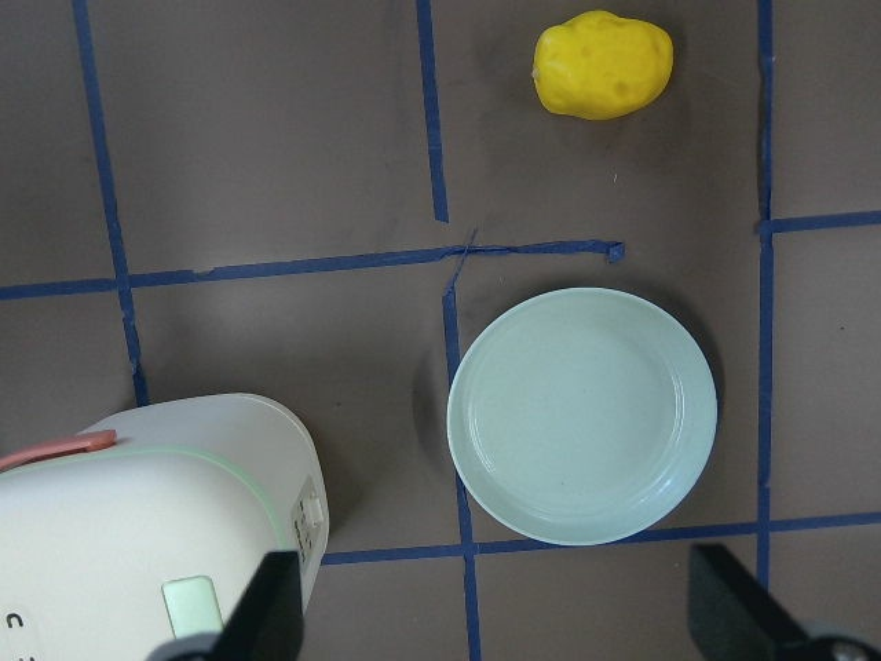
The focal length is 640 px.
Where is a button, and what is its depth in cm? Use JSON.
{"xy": [190, 599], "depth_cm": 32.2}
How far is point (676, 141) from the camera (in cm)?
45.8
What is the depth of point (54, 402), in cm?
50.0
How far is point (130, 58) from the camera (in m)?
0.45
